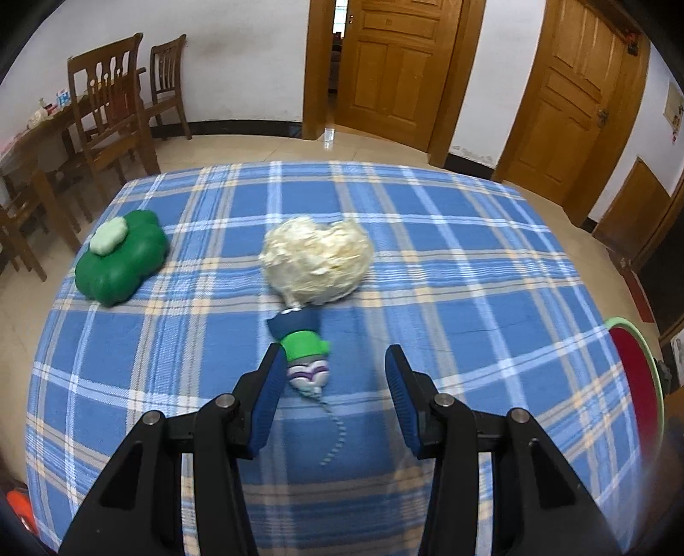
Between the spot at pixel (272, 301) and the blue plaid table near (470, 299), what's the distance? In meters, please.
Answer: ~0.142 metres.
what depth is the spot at pixel (339, 151) at
In meters, please.
Answer: ~1.538 metres.
Give the pixel coordinates of the green cloud-shaped box.
Answer: (122, 261)
Estimate the distance that separates the spot at pixel (326, 219) and the spot at pixel (511, 152). In meters, please.
Answer: ~1.795 metres.
